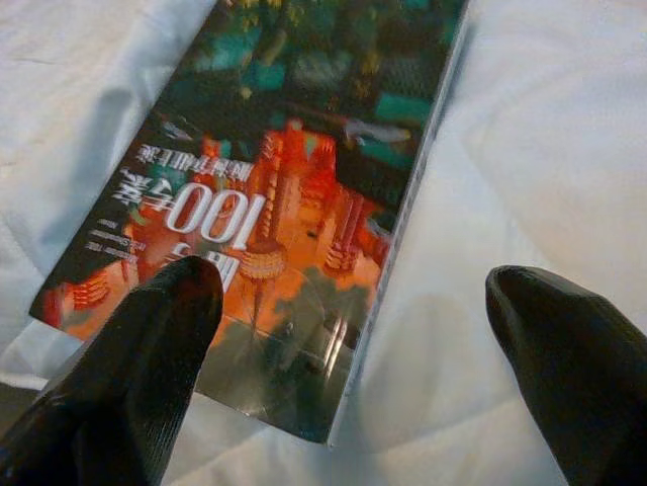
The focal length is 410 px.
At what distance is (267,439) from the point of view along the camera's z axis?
0.132 m

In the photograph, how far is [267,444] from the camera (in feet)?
0.433

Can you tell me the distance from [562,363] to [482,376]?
43 millimetres

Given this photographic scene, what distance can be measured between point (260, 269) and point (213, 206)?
0.131 ft

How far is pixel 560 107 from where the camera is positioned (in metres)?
0.136

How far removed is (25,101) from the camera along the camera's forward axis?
0.278 metres

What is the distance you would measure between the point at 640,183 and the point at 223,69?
0.584ft

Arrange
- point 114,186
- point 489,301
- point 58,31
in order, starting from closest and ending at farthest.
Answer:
point 489,301 → point 114,186 → point 58,31

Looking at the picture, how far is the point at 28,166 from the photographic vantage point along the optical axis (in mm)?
236

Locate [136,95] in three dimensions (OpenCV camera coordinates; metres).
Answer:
(-0.099, -0.078, 0.221)

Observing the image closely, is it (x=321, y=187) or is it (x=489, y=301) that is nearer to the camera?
(x=489, y=301)

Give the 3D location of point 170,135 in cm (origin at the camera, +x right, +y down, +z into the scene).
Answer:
(-7.4, -5.1, 19.9)

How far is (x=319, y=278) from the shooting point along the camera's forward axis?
0.468 ft

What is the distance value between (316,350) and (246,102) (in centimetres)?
11.8

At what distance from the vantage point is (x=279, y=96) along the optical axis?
182mm

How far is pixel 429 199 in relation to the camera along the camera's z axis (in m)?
0.138

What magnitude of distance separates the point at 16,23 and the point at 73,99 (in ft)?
0.584

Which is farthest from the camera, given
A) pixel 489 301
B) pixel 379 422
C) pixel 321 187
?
pixel 321 187

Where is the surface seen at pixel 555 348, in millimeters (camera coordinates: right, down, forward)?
(42, 19, 74)

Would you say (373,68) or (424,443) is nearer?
(424,443)

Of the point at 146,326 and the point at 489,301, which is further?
the point at 489,301

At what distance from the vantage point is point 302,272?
0.477 feet
